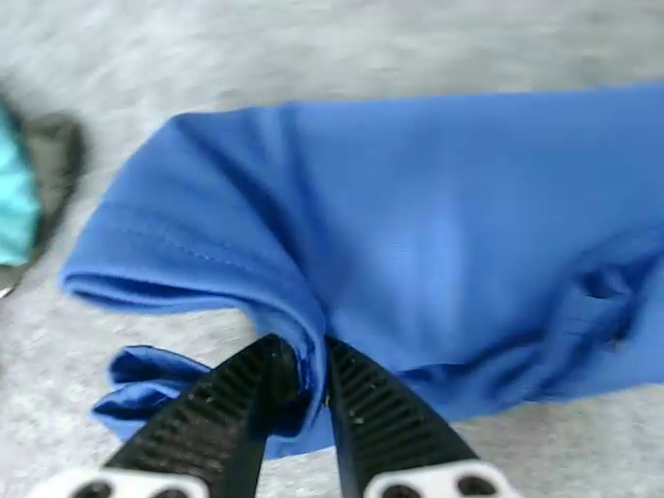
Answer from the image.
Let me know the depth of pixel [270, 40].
6.1 inches

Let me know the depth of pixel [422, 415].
3.5 inches

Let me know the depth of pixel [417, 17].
6.0 inches

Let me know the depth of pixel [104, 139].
6.7 inches

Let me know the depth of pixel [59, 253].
7.6 inches

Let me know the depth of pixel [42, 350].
8.5 inches

